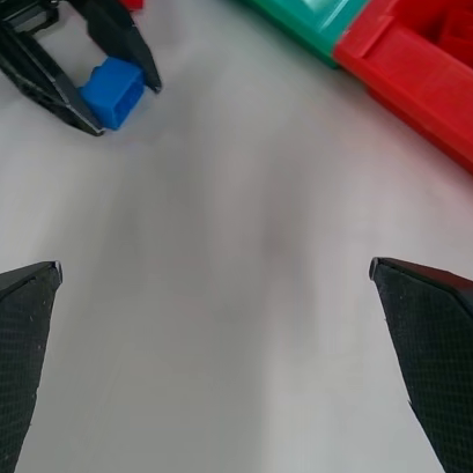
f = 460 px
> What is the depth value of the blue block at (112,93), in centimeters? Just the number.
20.4
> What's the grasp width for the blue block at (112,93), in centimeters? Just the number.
2.3
